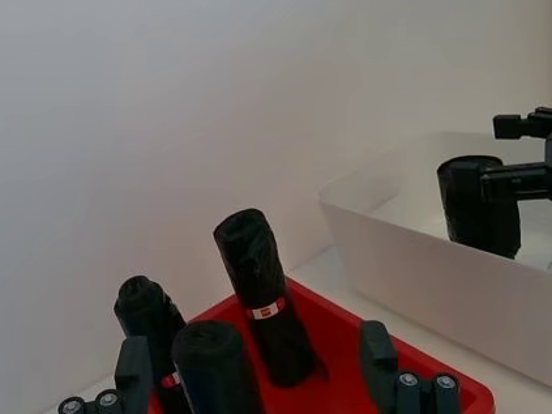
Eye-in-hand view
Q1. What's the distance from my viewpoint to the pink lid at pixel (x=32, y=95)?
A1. The camera can't see the pink lid from here.

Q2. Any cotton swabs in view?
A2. No.

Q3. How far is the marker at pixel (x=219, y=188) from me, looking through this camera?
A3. I can't find the marker in this picture.

